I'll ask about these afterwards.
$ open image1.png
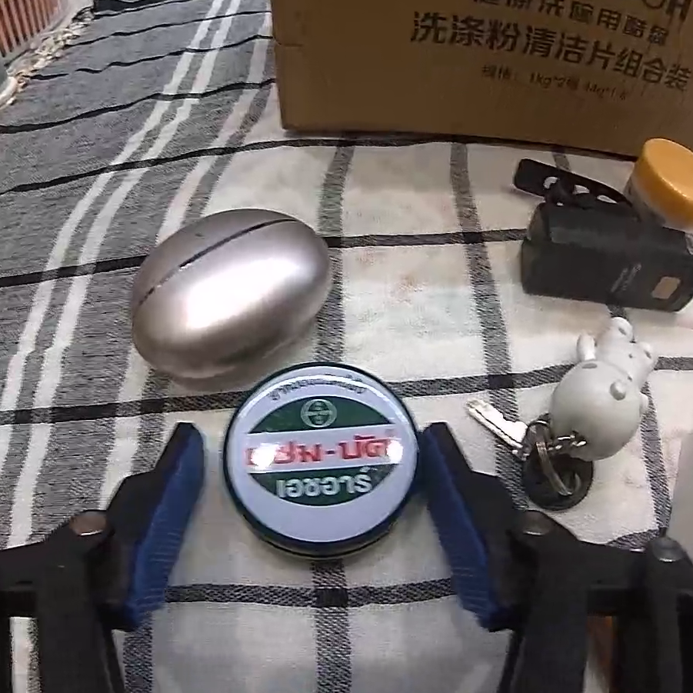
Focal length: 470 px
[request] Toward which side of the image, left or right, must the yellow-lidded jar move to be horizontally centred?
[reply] Left
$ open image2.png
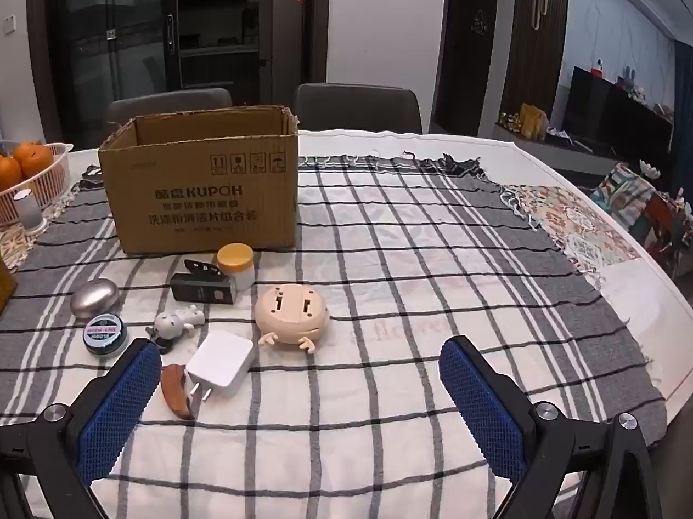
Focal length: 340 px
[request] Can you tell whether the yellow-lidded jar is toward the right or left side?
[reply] Left
